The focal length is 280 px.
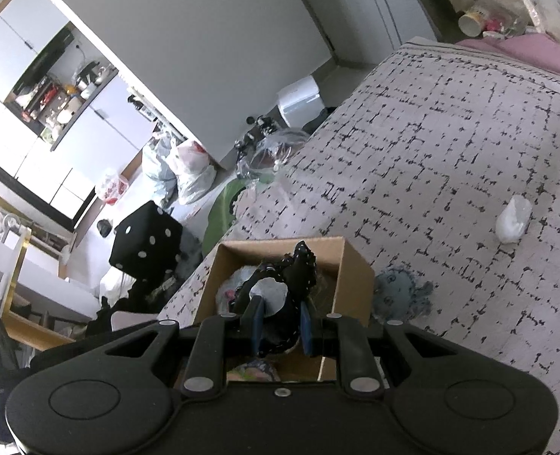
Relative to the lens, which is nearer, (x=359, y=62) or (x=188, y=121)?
(x=188, y=121)

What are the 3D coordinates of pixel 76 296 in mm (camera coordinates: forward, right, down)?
(1323, -1205, 395)

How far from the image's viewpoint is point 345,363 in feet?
0.21

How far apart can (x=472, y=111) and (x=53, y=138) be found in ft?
8.79

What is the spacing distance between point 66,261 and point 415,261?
301.3 centimetres

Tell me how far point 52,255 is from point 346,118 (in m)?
3.03

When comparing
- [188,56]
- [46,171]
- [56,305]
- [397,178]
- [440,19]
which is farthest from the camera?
[46,171]

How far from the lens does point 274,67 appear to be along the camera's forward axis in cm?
128.5

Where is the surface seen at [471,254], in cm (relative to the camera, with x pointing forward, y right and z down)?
(24.7, 20.0, 2.7)

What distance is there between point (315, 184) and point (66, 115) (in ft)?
7.79

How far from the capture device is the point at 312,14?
1.21m

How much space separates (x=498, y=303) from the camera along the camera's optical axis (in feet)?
0.67

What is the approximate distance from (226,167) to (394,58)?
1.06 metres

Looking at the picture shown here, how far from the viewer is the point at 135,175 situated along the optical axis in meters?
2.15

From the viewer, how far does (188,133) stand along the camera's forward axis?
1276 millimetres

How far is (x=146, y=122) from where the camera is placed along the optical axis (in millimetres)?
2103

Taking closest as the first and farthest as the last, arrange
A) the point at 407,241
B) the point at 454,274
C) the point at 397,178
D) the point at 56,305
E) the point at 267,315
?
1. the point at 267,315
2. the point at 454,274
3. the point at 407,241
4. the point at 397,178
5. the point at 56,305

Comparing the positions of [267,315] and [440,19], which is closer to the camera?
[267,315]

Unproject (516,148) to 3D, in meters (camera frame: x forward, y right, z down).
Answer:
(0.261, 0.306, -0.106)

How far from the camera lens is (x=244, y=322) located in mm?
99

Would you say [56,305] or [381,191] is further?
[56,305]

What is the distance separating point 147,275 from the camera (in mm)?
1178

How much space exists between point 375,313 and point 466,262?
0.11m
